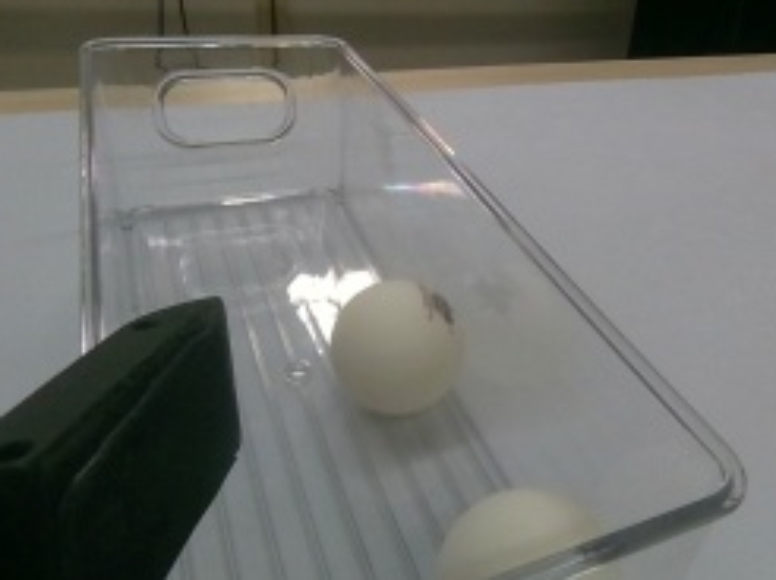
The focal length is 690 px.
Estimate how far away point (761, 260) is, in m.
0.33
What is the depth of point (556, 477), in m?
0.18
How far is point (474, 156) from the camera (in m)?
0.39
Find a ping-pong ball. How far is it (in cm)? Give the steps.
Pixel: (395, 342)
Edge pixels: (397, 282), (397, 414)
Span in pixels = 414 - 282 = 132 px
Actual span ≈ 3.8 cm
Distance = focal length × actual span / span in pixels = 690 × 3.8 / 132 = 19.9 cm
